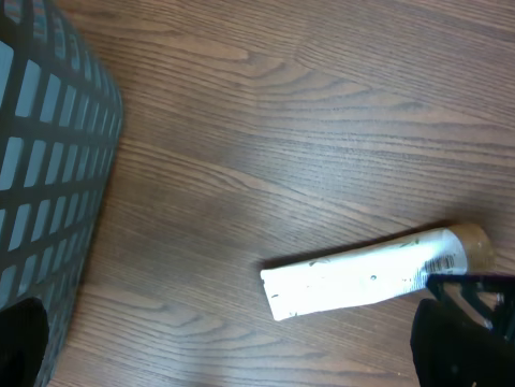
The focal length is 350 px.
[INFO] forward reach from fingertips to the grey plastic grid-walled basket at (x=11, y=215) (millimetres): 85
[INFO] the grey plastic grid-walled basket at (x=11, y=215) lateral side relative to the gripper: left
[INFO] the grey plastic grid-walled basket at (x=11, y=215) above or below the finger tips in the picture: above
